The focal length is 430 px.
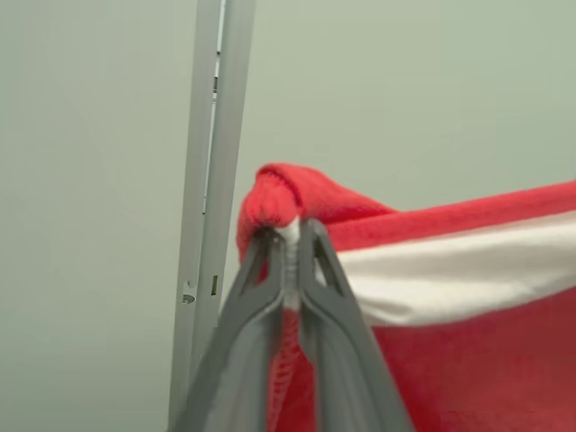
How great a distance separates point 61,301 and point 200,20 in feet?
1.275

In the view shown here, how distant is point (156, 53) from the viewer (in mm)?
483

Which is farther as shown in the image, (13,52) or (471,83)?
(471,83)

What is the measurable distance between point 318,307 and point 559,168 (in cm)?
127.2

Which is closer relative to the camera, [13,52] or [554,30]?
[13,52]

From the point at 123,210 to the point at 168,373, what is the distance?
28.4 cm

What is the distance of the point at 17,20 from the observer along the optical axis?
1.300ft

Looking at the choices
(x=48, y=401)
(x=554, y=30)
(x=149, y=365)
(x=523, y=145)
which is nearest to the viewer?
(x=48, y=401)

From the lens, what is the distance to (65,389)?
568mm

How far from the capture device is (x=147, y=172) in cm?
53.1

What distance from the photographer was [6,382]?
1.707ft

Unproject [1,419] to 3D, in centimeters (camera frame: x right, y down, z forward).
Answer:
(-37.2, 26.5, 53.1)

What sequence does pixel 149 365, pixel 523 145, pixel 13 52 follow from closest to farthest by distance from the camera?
pixel 13 52
pixel 149 365
pixel 523 145

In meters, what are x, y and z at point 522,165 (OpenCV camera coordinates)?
(0.557, -0.121, 1.016)

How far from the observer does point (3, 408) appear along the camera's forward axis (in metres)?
0.528

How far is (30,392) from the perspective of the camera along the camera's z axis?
54.2 centimetres

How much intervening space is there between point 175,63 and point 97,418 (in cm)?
51.5

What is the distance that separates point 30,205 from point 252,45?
33.2 cm

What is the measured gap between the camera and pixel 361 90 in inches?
26.40

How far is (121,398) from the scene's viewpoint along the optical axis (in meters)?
0.623

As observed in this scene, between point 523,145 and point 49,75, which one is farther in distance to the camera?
point 523,145

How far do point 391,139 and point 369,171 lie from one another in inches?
2.69

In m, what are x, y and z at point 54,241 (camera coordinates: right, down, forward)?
(-0.279, 0.030, 0.496)
